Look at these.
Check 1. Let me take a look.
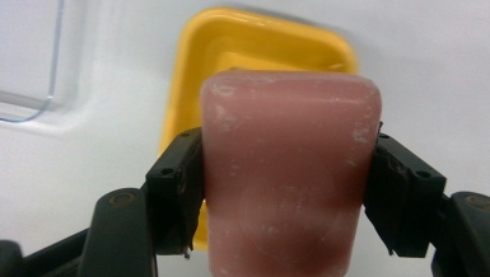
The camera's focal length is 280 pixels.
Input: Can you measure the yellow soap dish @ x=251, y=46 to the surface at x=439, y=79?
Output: 122 mm
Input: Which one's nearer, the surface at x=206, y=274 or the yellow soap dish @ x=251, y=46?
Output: the yellow soap dish @ x=251, y=46
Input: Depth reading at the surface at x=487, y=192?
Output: 181 mm
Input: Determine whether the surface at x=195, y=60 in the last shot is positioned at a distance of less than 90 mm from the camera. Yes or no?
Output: no
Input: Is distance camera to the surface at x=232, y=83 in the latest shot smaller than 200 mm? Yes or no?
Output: yes
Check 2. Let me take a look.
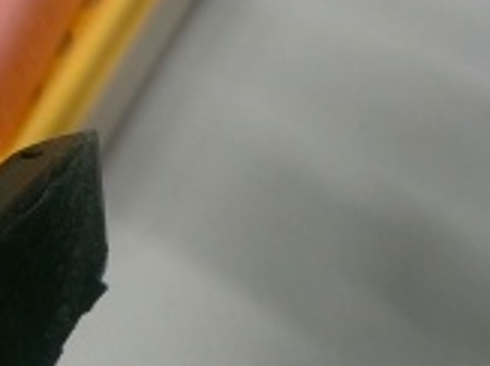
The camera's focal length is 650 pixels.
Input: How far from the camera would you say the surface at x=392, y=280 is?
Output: 179 mm
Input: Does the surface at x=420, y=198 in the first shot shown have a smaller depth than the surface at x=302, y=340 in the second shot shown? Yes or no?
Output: yes
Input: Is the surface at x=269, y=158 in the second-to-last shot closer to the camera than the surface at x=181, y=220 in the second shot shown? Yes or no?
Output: yes
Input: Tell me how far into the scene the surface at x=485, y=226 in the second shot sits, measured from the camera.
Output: 178 mm
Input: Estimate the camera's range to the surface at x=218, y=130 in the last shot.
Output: 195 mm
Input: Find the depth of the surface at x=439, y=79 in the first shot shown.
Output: 171 mm
